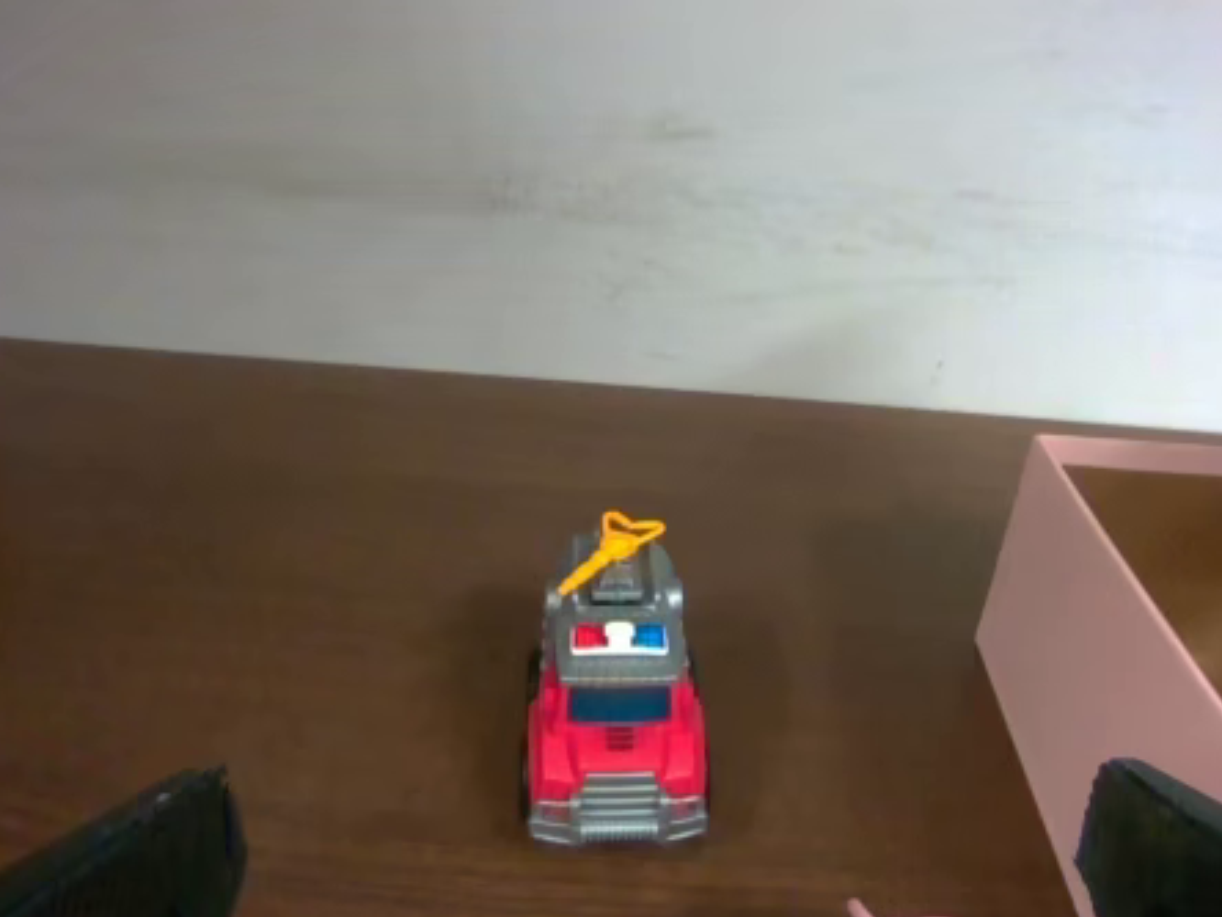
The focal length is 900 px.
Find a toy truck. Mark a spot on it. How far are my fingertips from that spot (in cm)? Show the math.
Where the fingertips would meet: at (661, 814), depth ≈ 9.5 cm
Toy truck: at (615, 780), depth ≈ 27.8 cm
Ahead = object depth − fingertip depth = 27.8 − 9.5 = 18.3 cm
Right of the fingertips ≈ -1.6 cm
Down from the fingertips ≈ 5.4 cm
Distance = √(ahead² + right² + down²) = √(18.3² + (-1.6)² + 5.4²) = 19.1 cm
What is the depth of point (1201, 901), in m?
0.076
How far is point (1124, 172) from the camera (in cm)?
54.4
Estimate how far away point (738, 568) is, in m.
0.441
